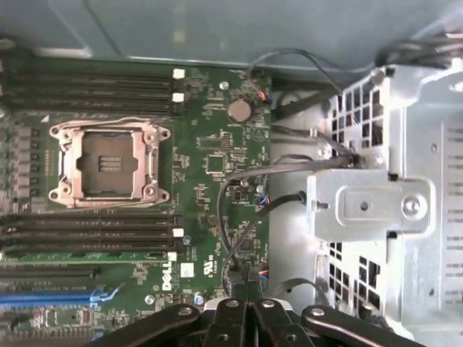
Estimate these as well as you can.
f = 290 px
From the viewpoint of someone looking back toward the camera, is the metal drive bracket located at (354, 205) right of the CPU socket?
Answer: No
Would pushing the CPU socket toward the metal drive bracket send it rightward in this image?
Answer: Yes
